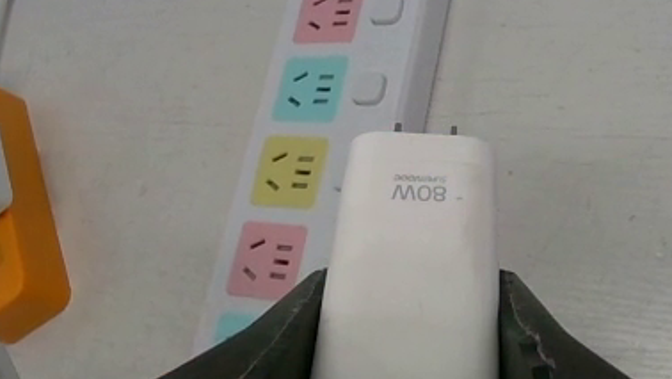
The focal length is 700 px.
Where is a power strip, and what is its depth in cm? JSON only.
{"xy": [319, 130], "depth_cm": 31.9}
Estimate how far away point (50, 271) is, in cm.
36.9
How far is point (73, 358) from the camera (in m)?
0.360
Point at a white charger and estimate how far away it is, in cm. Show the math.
Position in the image: (416, 219)
Opposite edges: (320, 315), (496, 315)
Span in the image = 496 - 320 = 176 px
Physical span ≈ 2.9 cm
Depth = focal length * physical span / span in the image = 700 * 2.9 / 176 = 11.5 cm
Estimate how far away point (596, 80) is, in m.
0.316
